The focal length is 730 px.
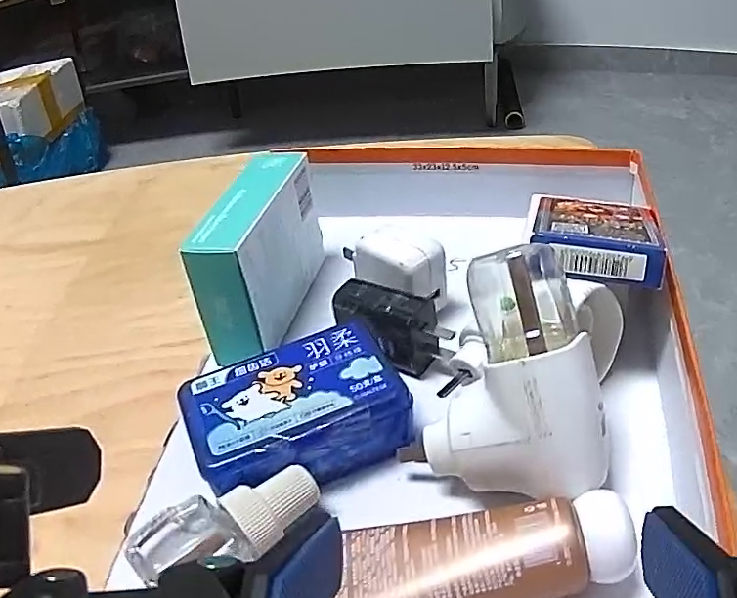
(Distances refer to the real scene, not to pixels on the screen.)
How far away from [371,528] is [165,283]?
0.797ft

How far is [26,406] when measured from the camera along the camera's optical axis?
36.4cm

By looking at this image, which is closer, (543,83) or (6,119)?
(6,119)

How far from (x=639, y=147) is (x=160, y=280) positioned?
120.4 centimetres

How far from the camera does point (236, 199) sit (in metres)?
0.360

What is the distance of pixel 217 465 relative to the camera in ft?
0.907

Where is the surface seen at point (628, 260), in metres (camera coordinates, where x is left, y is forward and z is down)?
(-0.106, 0.286, -0.017)

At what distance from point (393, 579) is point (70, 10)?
157.4 centimetres

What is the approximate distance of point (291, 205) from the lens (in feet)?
1.239

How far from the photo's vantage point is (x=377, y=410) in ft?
0.947

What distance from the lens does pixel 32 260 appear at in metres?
0.496

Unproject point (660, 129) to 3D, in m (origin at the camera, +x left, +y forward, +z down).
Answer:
(-0.616, 1.453, -0.376)

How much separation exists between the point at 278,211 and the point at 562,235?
145 mm

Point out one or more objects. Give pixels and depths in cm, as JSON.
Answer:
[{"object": "bronze tube", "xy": [457, 570], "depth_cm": 23.1}, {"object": "cluttered tray", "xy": [702, 439], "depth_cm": 23.8}]

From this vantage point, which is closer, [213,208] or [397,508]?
[397,508]

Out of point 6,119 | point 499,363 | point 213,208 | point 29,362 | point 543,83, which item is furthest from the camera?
point 543,83

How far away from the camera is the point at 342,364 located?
1.002ft

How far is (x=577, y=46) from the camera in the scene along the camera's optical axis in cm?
173.1
